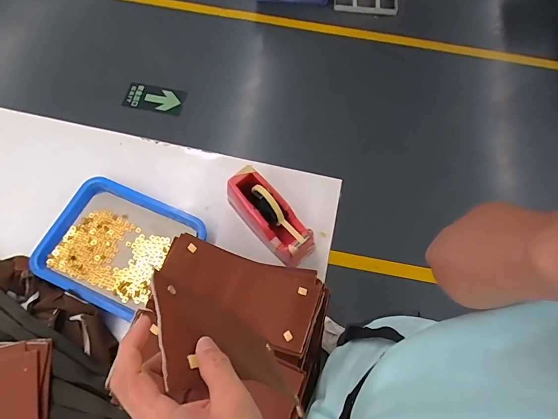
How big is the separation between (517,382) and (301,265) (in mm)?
475

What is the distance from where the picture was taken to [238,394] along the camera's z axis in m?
0.256

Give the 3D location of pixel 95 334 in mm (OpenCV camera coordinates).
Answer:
(-320, 218, 629)

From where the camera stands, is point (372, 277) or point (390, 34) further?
point (390, 34)

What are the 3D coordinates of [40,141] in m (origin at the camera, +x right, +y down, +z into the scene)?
(-0.524, -0.149, 0.790)

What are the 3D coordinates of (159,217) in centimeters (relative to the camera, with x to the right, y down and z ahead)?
(-24.0, 1.7, 72.2)

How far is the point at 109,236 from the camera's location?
2.341 feet

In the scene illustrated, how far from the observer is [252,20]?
1855 millimetres

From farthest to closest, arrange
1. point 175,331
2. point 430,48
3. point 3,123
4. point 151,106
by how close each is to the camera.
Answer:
point 430,48
point 151,106
point 3,123
point 175,331

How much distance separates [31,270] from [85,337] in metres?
0.164

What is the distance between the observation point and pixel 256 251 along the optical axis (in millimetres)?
721

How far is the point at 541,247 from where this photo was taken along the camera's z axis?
0.180 meters

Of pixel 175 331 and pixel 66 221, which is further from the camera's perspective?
pixel 66 221

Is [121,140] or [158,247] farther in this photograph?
[121,140]

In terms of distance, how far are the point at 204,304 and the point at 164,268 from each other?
3.33 inches

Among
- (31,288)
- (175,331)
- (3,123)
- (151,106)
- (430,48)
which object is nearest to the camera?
(175,331)

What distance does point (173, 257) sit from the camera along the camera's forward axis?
584 millimetres

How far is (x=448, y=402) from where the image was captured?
292 millimetres

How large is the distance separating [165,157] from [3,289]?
390mm

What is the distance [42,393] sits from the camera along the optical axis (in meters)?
0.573

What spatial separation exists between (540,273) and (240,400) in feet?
0.658

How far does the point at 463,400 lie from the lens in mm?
283

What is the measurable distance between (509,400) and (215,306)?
1.347 feet
